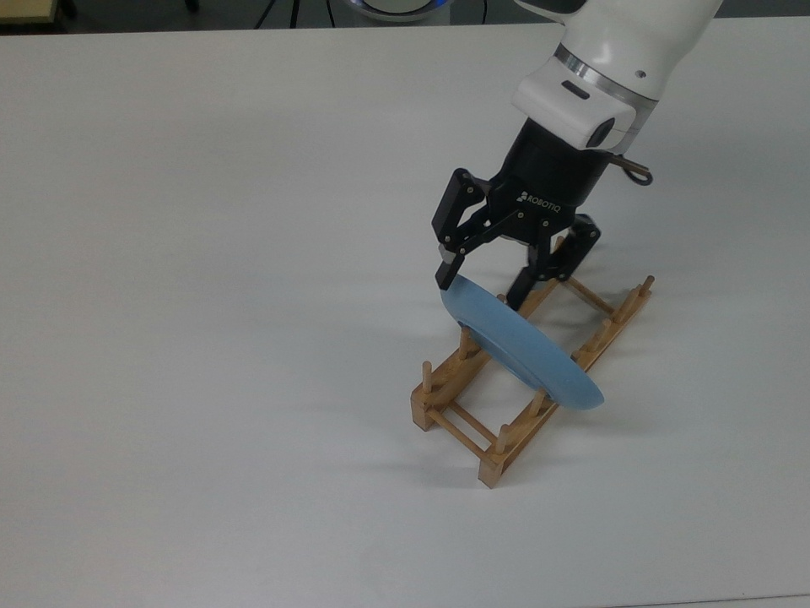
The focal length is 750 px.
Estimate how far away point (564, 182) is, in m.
0.581
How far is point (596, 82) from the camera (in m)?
0.537
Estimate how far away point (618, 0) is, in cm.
52.0
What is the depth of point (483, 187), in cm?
60.3
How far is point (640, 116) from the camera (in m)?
0.559
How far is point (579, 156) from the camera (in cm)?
57.0
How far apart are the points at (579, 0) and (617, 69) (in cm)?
5.7
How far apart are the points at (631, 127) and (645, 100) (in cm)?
2.2
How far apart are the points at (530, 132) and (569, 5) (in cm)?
9.5
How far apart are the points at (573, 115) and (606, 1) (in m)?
0.090
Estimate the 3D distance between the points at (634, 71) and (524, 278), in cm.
21.0
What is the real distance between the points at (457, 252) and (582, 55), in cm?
18.3
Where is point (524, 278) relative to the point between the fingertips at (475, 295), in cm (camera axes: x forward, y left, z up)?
0.1, -4.4, 1.5
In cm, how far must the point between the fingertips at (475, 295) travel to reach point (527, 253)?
5.9
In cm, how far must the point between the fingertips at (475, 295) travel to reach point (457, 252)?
6.1
